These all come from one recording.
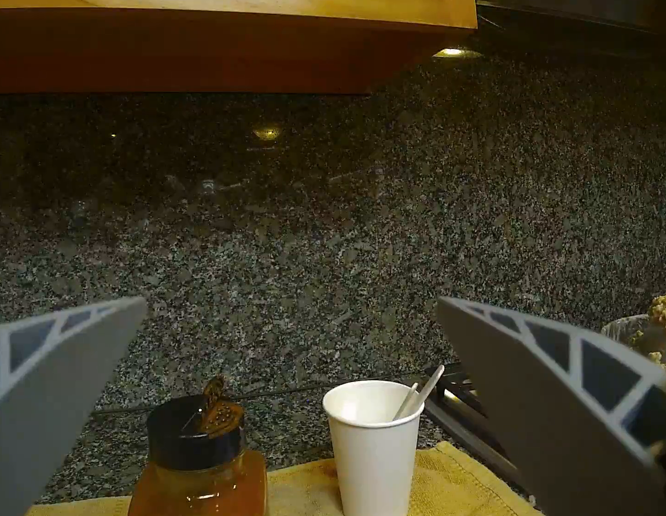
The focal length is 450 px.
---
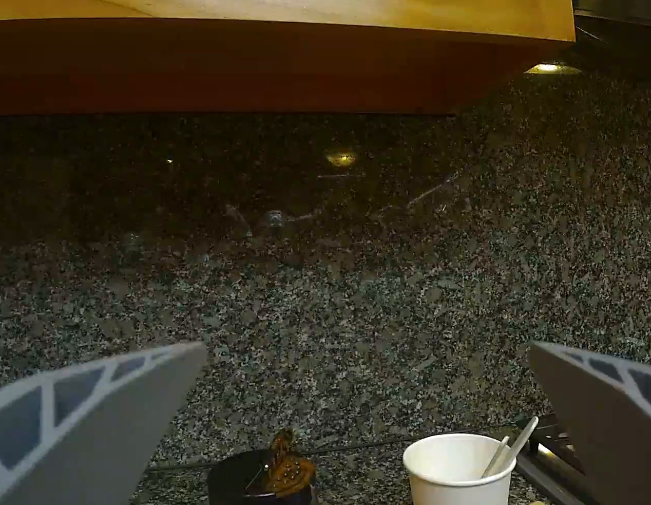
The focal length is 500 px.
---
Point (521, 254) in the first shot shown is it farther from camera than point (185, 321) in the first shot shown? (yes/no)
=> Yes.
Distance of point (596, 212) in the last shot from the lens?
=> Maybe 73.7 centimeters.
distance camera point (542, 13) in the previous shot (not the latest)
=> About 73.8 centimeters from the camera.
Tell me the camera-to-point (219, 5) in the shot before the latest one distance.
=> The depth is 34.9 centimeters.
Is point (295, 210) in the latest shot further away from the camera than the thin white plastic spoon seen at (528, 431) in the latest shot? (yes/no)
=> Yes.
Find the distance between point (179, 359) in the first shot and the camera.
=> Approximately 64.2 centimeters.
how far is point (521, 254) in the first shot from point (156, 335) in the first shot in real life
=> approx 63.0 centimeters
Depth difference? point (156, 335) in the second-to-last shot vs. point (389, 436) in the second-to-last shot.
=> Looks like 25.2 centimeters.
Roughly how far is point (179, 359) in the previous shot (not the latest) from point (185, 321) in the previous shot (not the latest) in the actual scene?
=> About 5.6 centimeters, straight-line.
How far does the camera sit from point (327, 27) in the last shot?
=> Approximately 39.1 centimeters.
